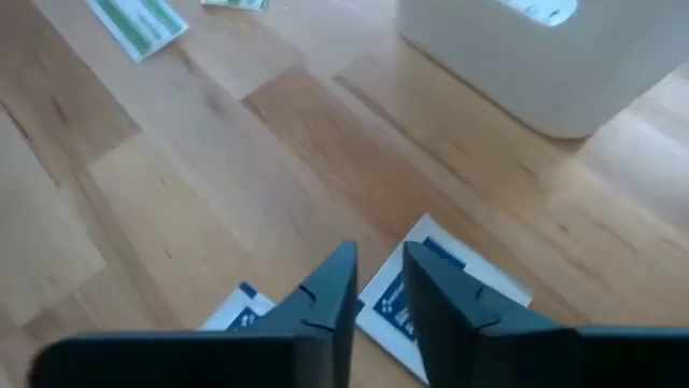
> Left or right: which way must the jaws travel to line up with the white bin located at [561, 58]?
right
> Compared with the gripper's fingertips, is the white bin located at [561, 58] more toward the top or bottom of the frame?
top
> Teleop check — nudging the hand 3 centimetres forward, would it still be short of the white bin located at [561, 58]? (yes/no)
yes
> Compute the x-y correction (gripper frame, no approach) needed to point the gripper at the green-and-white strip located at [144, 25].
5.2 inches left, 3.1 inches up
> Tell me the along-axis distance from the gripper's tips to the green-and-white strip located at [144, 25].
roughly 5.0 inches
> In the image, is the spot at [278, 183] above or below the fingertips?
above
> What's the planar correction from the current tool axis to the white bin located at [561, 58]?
2.7 inches right, 2.3 inches up
